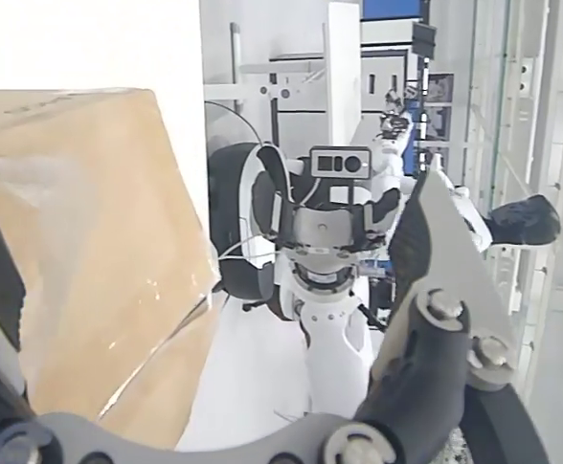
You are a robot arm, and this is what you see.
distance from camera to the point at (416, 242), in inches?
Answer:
4.5 in
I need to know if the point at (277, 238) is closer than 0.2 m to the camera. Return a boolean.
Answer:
false
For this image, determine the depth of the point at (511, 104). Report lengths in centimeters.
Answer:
646.0 cm
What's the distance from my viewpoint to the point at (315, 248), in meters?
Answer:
0.461 m
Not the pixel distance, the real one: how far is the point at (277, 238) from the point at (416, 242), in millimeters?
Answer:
334 mm
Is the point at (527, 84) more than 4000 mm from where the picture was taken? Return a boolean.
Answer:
true
